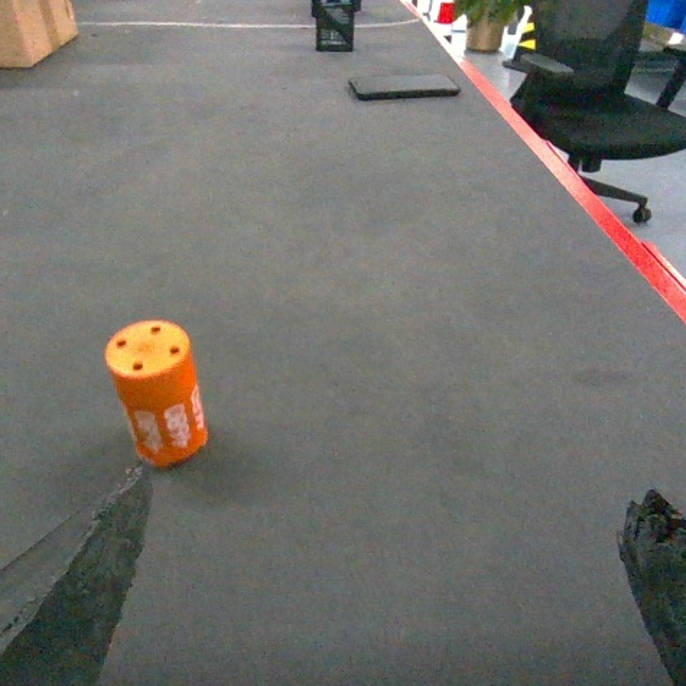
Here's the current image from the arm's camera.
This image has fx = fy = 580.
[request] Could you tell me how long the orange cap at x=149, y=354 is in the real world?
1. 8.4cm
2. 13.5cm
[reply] 1
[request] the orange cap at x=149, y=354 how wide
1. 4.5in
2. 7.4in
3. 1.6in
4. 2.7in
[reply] 3
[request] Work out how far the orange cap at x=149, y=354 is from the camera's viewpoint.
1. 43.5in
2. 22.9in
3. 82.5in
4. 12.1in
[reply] 4
